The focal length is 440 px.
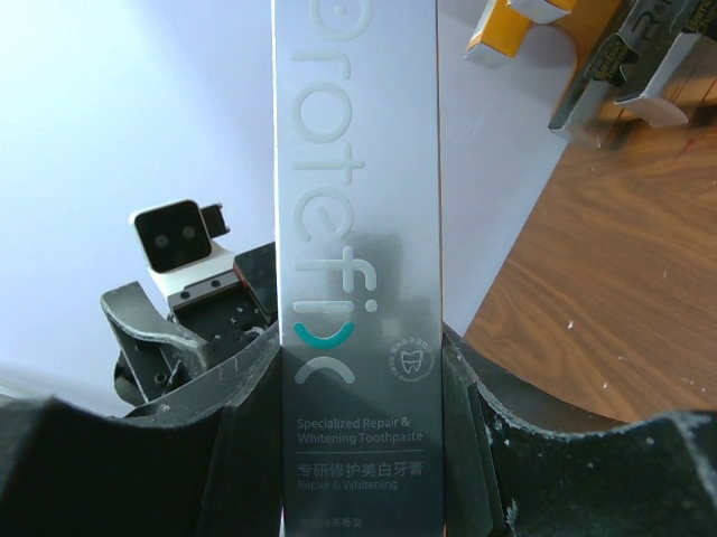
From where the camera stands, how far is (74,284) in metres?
0.659

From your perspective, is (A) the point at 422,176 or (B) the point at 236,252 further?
(B) the point at 236,252

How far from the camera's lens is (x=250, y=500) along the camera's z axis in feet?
0.284

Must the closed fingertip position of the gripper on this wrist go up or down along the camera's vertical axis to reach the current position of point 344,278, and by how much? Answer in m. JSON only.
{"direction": "up", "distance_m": 0.017}

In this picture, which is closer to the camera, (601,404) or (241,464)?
(241,464)

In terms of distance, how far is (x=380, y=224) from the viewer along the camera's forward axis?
0.112 meters

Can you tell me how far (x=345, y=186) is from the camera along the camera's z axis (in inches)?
4.39

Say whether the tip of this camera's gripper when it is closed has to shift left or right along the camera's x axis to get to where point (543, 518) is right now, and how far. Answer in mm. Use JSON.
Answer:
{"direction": "right", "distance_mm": 25}

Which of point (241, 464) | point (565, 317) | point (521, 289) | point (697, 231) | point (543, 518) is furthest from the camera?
point (521, 289)

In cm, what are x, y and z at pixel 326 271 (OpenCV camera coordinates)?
(-1.0, -0.1, 11.0)

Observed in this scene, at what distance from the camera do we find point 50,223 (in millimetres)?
635

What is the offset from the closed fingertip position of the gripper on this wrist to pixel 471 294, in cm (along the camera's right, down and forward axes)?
(16.2, 1.2, 53.4)

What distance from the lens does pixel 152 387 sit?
0.731 feet

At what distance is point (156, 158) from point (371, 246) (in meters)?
0.609

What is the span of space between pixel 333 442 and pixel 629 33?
52.0 cm

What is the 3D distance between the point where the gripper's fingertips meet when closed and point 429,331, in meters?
0.042

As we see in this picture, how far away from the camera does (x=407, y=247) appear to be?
0.112 meters

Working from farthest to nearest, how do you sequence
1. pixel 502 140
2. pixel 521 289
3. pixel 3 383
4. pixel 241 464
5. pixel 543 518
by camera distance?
pixel 3 383 → pixel 502 140 → pixel 521 289 → pixel 241 464 → pixel 543 518

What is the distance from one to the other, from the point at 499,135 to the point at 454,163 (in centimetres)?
7.5

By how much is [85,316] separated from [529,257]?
66.1 cm

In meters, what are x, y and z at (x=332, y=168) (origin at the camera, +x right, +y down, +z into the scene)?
(-0.009, -0.027, 0.112)

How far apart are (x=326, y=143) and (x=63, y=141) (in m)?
0.664

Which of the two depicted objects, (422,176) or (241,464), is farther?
(422,176)

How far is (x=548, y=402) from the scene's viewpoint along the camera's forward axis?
7.7cm

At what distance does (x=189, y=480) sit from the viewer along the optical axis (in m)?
0.059

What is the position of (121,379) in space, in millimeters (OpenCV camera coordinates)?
(-176, 75, 312)

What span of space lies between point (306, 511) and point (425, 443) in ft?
0.110
